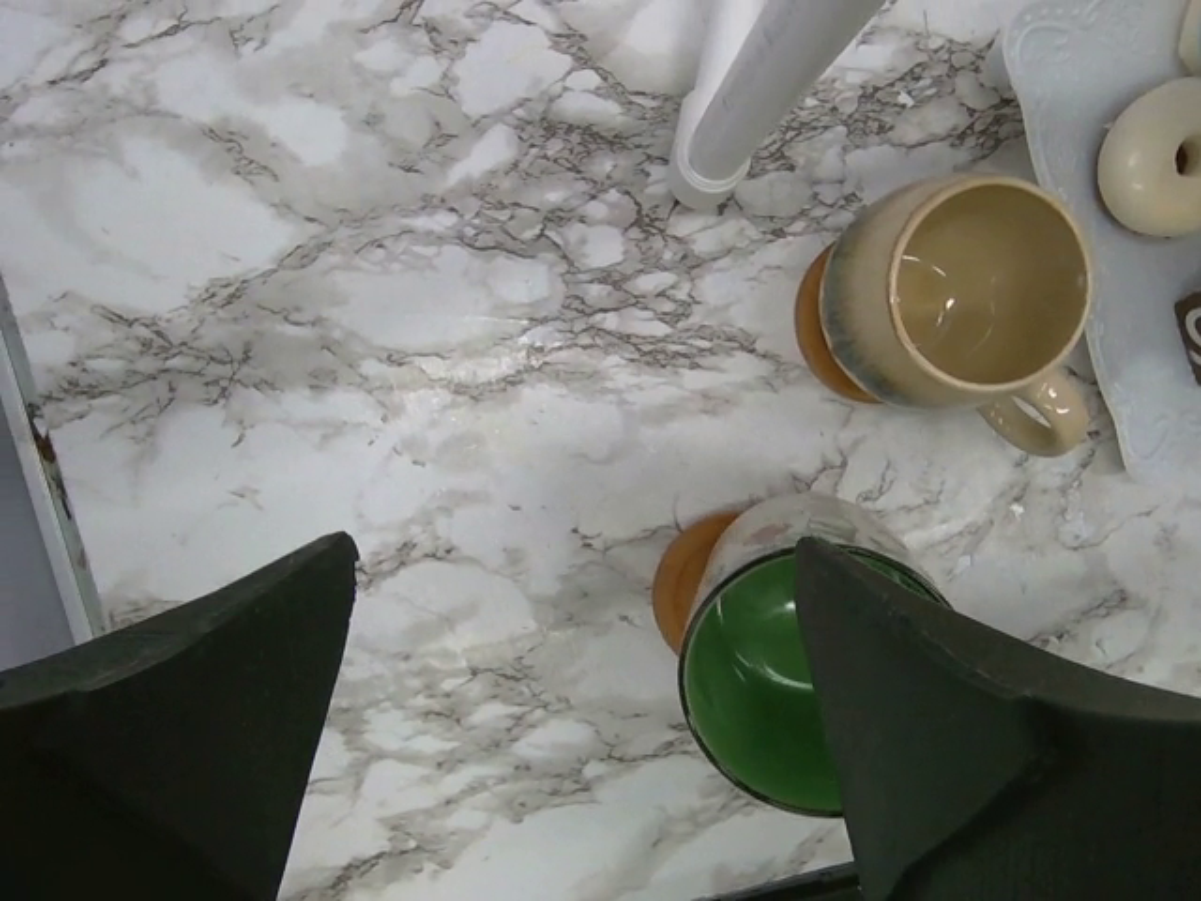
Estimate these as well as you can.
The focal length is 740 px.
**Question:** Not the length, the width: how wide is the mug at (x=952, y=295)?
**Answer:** 10.8 centimeters

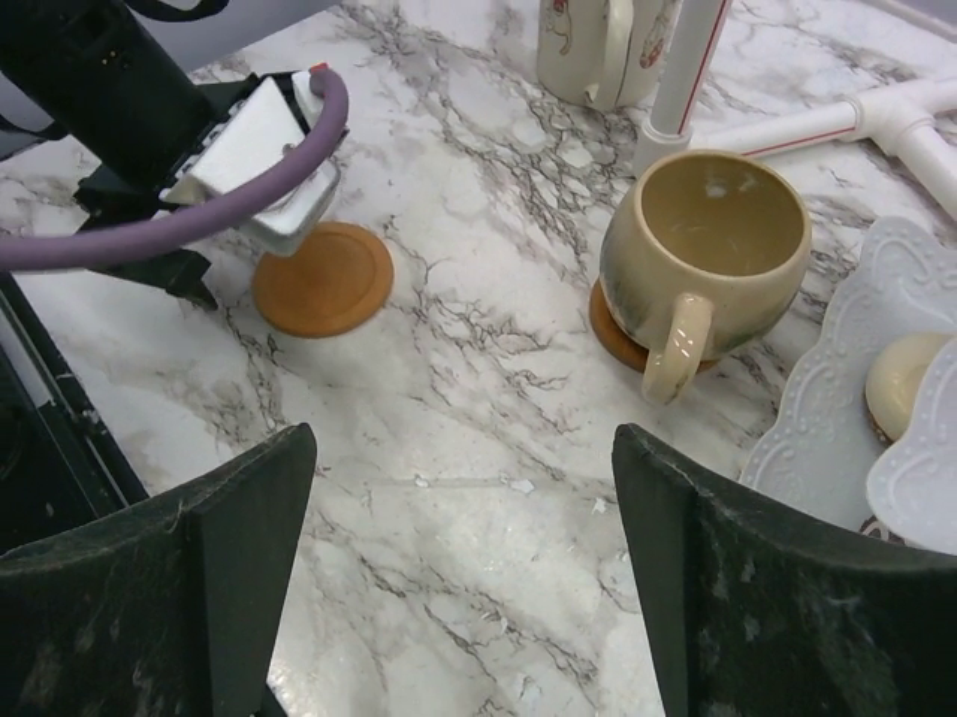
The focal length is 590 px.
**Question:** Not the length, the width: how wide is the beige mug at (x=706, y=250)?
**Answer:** 10.8 centimeters

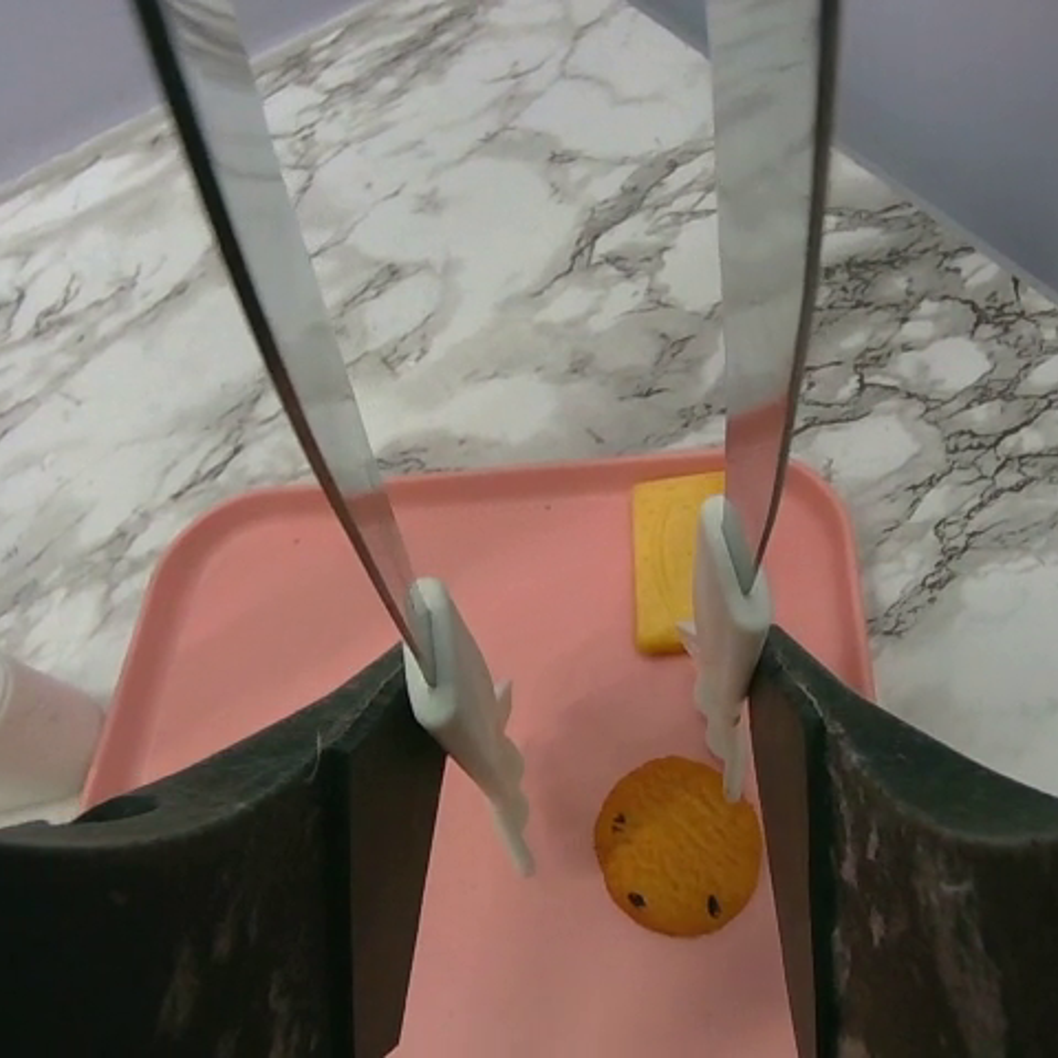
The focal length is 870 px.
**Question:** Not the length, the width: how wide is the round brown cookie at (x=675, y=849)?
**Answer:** 4.4 centimeters

